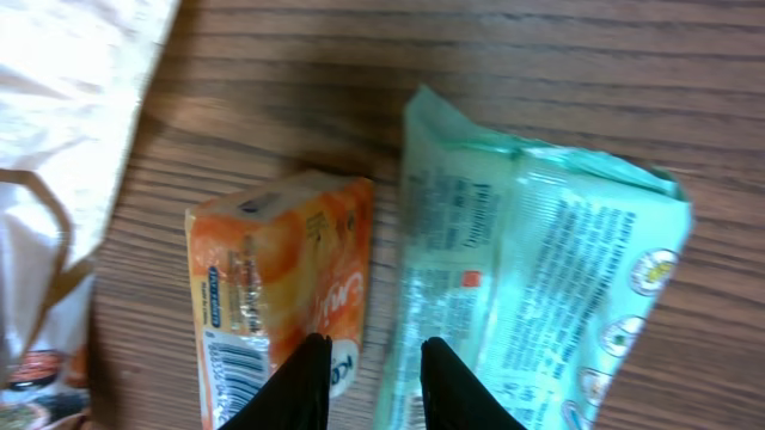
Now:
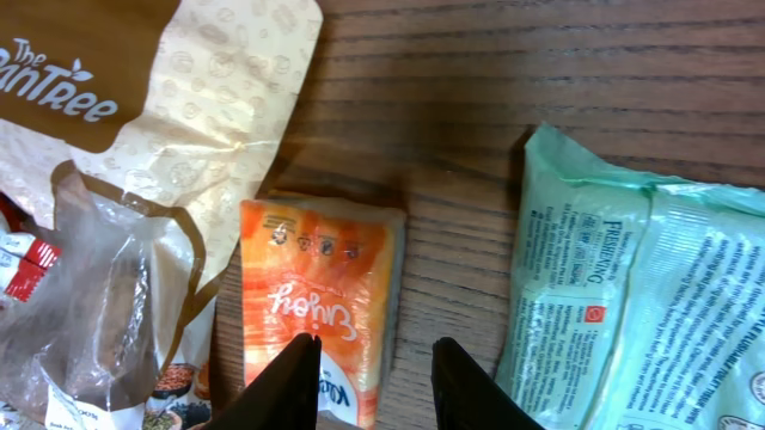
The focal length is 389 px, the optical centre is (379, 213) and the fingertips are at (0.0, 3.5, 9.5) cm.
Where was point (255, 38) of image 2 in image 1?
out of view
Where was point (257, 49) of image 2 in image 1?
out of view
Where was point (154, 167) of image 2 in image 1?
out of view
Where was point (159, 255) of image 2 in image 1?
[11, 228]
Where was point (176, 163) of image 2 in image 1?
[10, 116]
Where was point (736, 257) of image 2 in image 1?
[587, 217]
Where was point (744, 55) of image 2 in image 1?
[607, 28]
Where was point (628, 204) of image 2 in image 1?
[495, 167]
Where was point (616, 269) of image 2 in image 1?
[488, 233]
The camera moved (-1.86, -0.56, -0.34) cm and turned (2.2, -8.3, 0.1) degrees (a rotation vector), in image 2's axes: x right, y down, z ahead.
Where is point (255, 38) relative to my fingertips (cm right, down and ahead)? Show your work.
In image 1: out of view, so can't triangulate
Depth ≈ 11.5 cm
Right of the camera = (x - centre x) × depth / focal length = (255 - 379) × 11.5 / 389 = -3.7 cm
Down from the camera = (y - centre y) × depth / focal length = (38 - 213) × 11.5 / 389 = -5.2 cm
Offset = (right, down, depth) - fingertips = (-3.7, -5.2, 11.5) - (0.0, 3.5, 9.5) = (-3.7, -8.7, 2.0) cm
Between the fingers? no
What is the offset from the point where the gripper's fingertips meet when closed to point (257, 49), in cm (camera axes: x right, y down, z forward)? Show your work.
In image 1: out of view, so can't triangulate
Depth ≈ 11.4 cm
Right of the camera = (x - centre x) × depth / focal length = (257 - 379) × 11.4 / 389 = -3.6 cm
Down from the camera = (y - centre y) × depth / focal length = (49 - 213) × 11.4 / 389 = -4.8 cm
Offset = (right, down, depth) - fingertips = (-3.6, -4.8, 11.4) - (0.0, 3.5, 9.5) = (-3.6, -8.3, 1.9) cm
Between the fingers? no
